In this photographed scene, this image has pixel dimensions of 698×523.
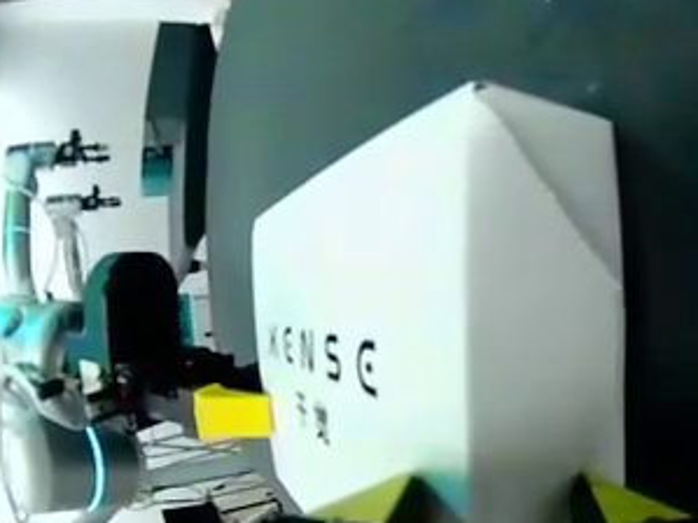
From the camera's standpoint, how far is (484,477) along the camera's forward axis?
3.43 inches

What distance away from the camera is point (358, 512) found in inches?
3.38

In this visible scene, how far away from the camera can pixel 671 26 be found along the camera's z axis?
0.279 ft

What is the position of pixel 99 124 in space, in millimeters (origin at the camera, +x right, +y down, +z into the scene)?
(-1752, -907, 2932)

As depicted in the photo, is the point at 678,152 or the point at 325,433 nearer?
the point at 678,152

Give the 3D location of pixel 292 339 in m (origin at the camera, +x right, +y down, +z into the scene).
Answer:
(-0.023, 0.031, 0.194)

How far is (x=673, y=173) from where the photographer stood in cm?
8.8

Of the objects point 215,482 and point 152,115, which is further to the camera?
point 215,482

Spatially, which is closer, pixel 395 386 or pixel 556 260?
pixel 556 260

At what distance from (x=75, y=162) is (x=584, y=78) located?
5.397ft

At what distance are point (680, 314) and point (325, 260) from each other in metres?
0.106

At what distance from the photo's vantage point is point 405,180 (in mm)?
110

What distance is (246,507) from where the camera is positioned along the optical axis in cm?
211.8

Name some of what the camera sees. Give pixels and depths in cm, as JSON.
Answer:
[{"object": "box", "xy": [442, 311], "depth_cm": 9.5}]

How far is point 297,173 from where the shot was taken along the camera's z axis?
33.0 cm

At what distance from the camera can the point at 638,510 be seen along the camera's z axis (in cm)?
7.0

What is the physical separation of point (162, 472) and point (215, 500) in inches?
16.39

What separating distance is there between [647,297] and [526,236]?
0.036m
